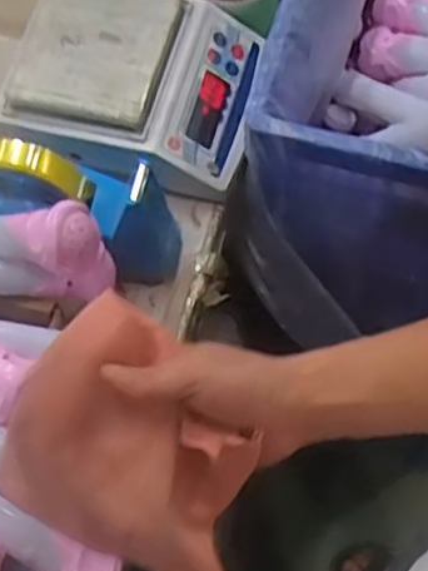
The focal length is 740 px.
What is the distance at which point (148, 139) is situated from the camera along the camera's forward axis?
67.4cm

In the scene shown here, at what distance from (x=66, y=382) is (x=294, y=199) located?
0.350m

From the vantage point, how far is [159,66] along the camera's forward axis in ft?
2.278

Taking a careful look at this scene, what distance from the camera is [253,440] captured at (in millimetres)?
394

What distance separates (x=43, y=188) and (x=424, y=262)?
341 millimetres

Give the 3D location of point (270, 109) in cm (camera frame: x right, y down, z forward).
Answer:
(4.8, -14.3, 64.5)

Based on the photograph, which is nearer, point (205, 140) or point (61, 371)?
point (61, 371)

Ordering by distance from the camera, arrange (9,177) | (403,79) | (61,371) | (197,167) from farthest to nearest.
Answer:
(403,79) → (197,167) → (9,177) → (61,371)

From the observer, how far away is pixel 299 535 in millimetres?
1208

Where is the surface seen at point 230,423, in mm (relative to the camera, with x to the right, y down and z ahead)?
(9, 76, 398)

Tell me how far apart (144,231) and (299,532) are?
0.772 metres

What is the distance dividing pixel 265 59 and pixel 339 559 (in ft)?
2.845

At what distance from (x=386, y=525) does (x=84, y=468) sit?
3.070ft

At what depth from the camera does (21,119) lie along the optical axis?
2.263 feet

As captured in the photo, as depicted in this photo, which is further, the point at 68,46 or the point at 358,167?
the point at 68,46

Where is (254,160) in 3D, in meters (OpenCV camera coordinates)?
(0.036, -0.106, 0.671)

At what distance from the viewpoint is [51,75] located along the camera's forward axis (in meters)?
0.687

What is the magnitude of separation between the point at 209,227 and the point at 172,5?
20.4 cm

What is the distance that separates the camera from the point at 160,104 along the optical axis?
27.04 inches

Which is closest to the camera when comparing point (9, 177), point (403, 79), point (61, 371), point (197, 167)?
point (61, 371)

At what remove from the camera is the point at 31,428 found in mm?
408

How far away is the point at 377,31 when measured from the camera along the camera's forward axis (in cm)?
81.7

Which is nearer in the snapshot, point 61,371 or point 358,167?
point 61,371
